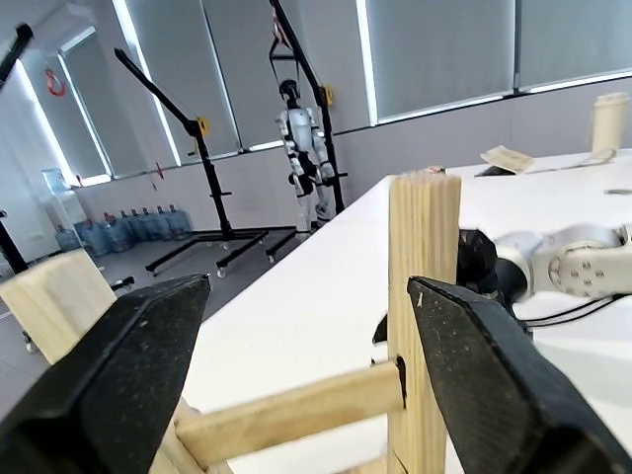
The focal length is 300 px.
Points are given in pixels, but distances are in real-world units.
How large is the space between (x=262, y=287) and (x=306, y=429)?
0.446 meters

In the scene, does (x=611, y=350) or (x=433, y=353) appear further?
(x=611, y=350)

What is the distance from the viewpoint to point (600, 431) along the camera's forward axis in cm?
4.2

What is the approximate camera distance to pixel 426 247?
0.130 metres

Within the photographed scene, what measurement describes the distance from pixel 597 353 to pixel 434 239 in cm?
32.5

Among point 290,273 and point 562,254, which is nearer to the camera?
point 562,254

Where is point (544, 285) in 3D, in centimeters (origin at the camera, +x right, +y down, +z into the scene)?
(22.8, 2.7, 29.9)

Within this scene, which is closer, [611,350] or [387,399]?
[387,399]

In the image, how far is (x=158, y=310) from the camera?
0.232 feet

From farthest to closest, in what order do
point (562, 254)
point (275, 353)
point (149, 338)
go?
point (275, 353)
point (562, 254)
point (149, 338)

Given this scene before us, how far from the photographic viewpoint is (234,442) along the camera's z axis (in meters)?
0.157

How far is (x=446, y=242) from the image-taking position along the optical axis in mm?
130

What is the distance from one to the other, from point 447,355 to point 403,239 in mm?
73

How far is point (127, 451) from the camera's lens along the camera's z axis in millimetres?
59

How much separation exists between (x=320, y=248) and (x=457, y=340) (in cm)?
65.6

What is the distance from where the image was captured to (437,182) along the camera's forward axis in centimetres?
12.3

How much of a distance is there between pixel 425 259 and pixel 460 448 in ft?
0.256

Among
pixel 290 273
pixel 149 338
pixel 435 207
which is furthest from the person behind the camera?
pixel 290 273

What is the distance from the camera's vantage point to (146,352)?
0.214 feet

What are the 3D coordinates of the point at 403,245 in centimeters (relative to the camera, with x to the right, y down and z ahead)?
(4.1, -0.6, 14.0)

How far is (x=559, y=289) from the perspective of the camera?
0.294 meters

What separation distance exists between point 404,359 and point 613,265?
0.241 m

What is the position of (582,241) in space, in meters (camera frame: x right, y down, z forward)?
(0.247, -0.016, 0.278)
